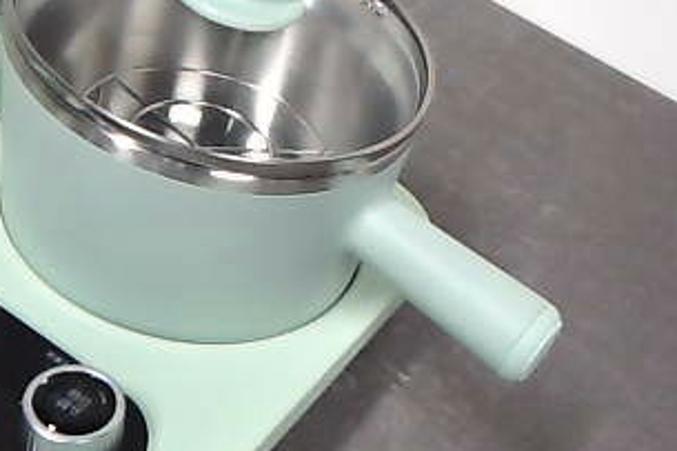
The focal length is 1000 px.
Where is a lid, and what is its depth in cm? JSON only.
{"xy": [207, 45], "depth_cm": 38.3}
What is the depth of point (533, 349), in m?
0.345
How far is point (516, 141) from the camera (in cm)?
63.4
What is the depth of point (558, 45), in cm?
73.2
